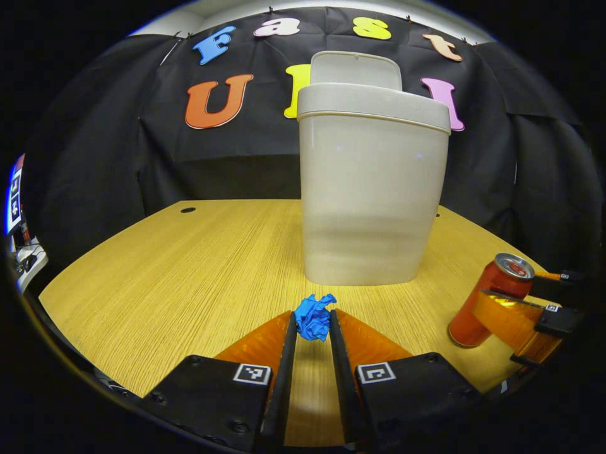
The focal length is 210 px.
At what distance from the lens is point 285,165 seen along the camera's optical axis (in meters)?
0.635

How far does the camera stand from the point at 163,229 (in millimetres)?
430

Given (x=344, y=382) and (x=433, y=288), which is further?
(x=433, y=288)

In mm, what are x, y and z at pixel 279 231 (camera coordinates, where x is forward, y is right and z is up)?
(439, -52, -10)

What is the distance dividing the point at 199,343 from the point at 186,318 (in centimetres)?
4.6

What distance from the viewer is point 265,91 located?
1.862 feet

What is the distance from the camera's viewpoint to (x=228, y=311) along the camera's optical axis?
0.213 meters

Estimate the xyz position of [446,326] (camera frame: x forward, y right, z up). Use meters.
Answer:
(0.166, 0.170, -0.135)

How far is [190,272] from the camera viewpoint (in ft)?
0.919

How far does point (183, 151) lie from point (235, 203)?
0.352m

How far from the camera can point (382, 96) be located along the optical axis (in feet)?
0.503

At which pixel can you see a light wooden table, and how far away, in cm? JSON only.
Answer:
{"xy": [178, 265], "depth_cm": 29.5}

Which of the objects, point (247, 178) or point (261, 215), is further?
point (247, 178)

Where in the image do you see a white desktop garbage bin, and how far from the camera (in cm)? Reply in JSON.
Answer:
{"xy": [370, 189], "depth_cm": 20.4}

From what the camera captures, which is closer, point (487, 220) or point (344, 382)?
point (344, 382)

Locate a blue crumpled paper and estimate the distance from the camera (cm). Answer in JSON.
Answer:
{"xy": [313, 317], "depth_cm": 13.1}

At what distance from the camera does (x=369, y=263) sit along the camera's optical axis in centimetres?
24.4

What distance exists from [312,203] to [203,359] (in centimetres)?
19.8

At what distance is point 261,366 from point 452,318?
0.791 ft

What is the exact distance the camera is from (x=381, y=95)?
15.3cm
